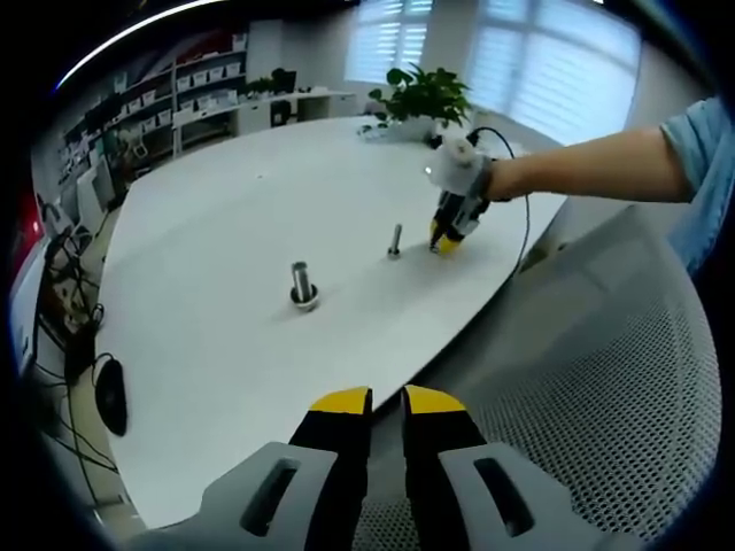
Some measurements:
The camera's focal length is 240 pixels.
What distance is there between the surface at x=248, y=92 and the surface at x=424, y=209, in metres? 3.758 m.
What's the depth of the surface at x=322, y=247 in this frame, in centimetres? 39.2 cm.
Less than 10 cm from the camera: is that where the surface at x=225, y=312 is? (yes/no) No.
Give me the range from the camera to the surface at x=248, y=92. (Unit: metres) 2.335 m.
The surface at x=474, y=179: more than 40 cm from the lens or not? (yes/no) No.
